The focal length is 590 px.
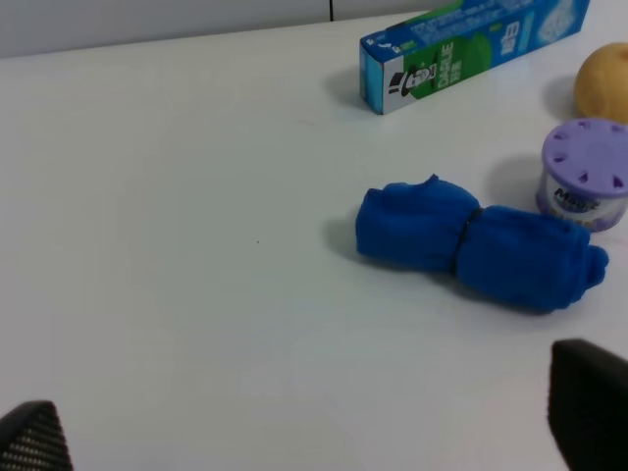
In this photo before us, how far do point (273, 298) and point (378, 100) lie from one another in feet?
0.738

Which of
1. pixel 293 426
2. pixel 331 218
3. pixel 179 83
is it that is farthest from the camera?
pixel 179 83

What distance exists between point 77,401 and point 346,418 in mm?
176

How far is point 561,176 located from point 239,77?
33.5 centimetres

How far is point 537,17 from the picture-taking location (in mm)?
570

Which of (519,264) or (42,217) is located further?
(42,217)

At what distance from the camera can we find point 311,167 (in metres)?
0.524

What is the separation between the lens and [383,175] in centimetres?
51.5

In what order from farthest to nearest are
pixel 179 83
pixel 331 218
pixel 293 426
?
pixel 179 83
pixel 331 218
pixel 293 426

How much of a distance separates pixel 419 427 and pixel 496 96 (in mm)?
339

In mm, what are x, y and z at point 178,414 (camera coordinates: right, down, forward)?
(-91, 113, 385)

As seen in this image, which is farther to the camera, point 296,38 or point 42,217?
point 296,38

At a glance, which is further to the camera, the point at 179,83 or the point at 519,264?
the point at 179,83

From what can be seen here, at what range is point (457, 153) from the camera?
527 mm

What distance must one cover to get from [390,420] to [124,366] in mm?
182

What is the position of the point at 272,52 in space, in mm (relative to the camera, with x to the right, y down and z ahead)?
(-50, -198, 634)

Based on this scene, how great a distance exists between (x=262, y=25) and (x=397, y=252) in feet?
1.167

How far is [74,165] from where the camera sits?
534mm

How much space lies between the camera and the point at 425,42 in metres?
0.528

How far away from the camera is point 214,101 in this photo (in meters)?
0.585

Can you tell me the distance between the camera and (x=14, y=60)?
641mm

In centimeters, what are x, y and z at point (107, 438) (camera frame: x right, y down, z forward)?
(-13.3, 12.5, 37.7)

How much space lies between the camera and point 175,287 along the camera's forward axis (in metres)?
0.448
